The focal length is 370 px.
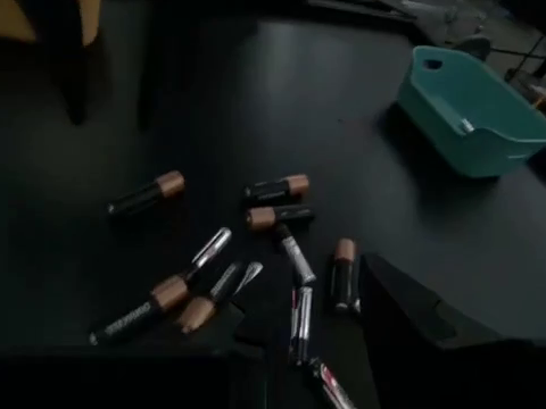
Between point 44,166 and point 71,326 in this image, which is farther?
point 44,166

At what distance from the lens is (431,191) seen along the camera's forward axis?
333 mm

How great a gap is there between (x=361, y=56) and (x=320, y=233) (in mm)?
323

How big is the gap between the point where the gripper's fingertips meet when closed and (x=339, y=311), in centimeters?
12.3

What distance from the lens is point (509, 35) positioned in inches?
134.41

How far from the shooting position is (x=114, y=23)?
370mm

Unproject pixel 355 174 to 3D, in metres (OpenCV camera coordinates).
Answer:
(0.071, -0.026, 0.318)

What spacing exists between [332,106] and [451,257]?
0.624ft

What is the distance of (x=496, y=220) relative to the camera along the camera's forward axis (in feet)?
1.09

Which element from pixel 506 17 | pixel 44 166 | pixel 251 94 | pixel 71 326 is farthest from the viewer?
pixel 506 17

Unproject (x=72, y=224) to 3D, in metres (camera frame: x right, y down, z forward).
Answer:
(-0.115, 0.011, 0.215)

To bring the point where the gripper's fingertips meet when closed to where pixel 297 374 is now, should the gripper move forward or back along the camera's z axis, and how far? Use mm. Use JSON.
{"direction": "forward", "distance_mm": 83}

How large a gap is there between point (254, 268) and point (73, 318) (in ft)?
0.32

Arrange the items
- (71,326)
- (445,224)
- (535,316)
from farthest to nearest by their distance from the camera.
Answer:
(445,224) > (535,316) > (71,326)

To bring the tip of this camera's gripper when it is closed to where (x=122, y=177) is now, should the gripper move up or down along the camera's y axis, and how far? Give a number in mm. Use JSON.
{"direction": "up", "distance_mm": 37}

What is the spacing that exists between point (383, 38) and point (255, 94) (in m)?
0.31

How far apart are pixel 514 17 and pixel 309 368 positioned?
167.02 inches

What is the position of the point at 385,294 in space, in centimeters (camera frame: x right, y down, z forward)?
(2.4, 1.9, 7.8)

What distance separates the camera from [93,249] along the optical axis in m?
0.21

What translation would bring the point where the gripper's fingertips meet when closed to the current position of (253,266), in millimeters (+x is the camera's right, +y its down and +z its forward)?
(-26, 18, 115)

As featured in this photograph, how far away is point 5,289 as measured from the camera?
0.600ft

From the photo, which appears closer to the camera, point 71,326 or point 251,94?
point 71,326

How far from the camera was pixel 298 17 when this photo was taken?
511 millimetres

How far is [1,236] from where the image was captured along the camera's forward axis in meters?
0.20

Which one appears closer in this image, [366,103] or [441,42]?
[366,103]

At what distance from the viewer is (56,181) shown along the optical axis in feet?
0.76

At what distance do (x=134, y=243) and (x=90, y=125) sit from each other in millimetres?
108
